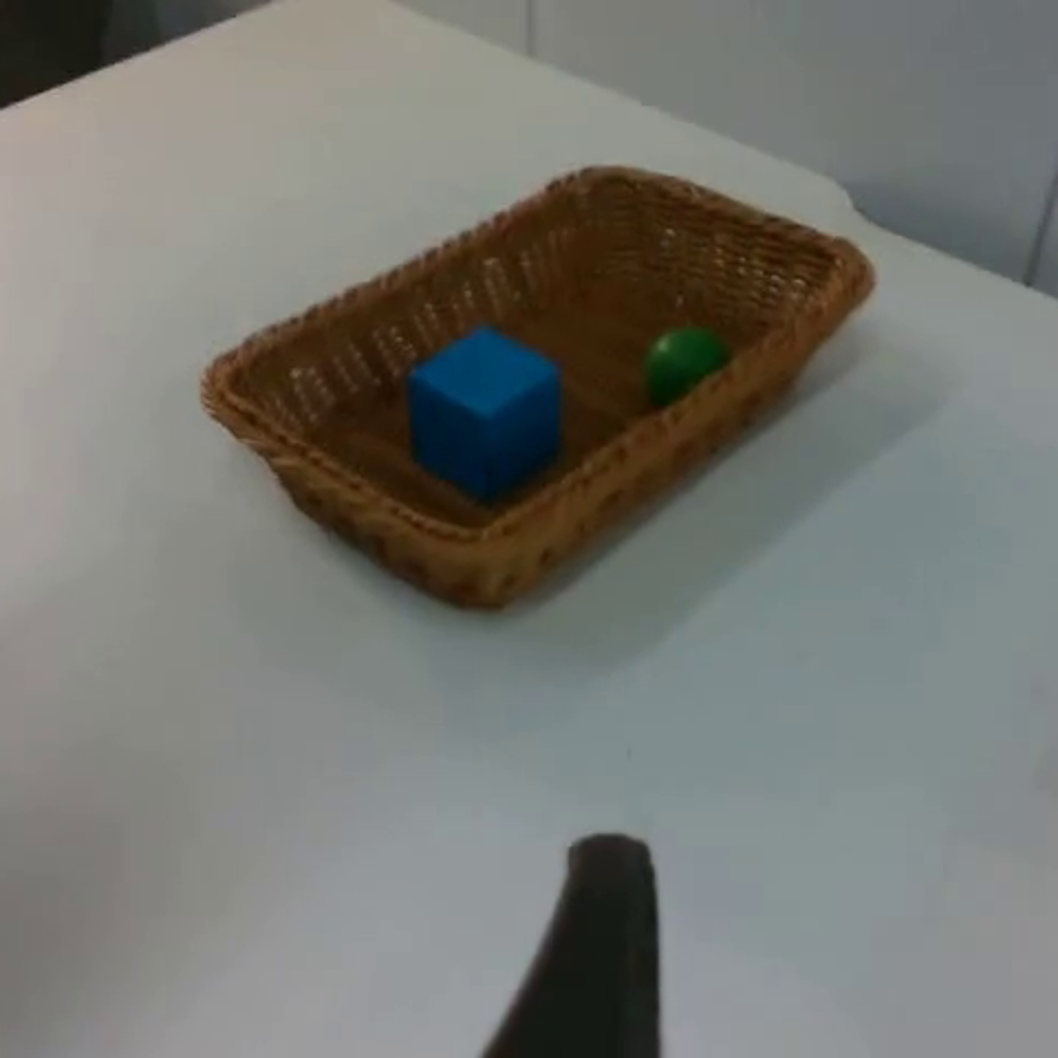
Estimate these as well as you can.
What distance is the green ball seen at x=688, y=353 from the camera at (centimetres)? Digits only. 63.1
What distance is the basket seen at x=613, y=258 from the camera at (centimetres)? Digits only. 74.4
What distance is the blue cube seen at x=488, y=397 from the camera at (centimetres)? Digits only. 58.1
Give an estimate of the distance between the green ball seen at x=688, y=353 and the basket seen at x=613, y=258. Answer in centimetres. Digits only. 13.6
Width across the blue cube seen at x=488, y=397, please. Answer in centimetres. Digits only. 7.9
